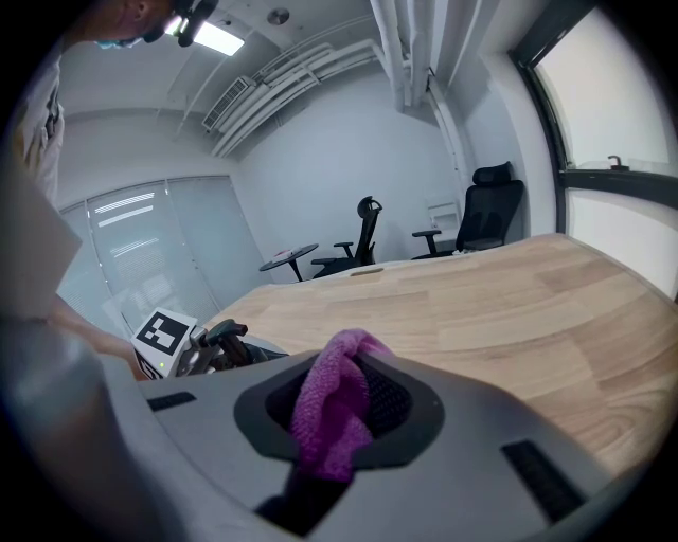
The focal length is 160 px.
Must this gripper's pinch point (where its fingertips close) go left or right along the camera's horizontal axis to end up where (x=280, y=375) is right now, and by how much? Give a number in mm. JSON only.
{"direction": "left", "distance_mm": 21}

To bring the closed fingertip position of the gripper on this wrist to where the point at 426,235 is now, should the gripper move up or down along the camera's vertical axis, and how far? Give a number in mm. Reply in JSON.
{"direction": "up", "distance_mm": 326}

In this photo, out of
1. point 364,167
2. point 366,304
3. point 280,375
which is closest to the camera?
point 280,375

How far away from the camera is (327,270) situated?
5.232ft

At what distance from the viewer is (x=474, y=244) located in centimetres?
62.7

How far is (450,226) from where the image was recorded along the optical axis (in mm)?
1655

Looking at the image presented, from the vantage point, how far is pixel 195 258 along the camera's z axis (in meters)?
1.666

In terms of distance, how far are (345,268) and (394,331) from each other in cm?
126.2

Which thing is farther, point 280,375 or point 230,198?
point 230,198

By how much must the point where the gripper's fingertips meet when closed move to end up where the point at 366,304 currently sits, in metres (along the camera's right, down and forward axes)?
(0.059, 0.022, 0.241)

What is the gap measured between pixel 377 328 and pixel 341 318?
9.1 centimetres

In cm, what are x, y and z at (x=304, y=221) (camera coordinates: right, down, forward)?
(-55.6, -71.7, 224.5)

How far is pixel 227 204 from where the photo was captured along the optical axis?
211.8 cm

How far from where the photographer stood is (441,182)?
1.520 meters

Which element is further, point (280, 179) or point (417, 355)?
point (280, 179)

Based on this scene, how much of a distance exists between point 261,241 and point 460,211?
3003 millimetres

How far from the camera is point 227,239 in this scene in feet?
6.891

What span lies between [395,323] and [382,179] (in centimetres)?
192.6

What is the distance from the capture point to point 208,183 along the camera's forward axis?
1.815 m

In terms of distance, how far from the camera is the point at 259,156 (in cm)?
207.0

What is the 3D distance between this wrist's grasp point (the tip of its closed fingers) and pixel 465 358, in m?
0.170

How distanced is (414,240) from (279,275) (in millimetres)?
2354

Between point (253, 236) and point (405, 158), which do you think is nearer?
point (405, 158)

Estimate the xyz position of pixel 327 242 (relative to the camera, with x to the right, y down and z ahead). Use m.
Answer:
(-0.211, -0.399, 2.258)

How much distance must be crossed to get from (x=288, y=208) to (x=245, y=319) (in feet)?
6.963

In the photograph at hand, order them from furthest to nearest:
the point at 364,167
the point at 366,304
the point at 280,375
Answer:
the point at 364,167, the point at 366,304, the point at 280,375

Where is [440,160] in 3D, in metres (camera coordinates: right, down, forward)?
(1.096, -1.245, 1.421)
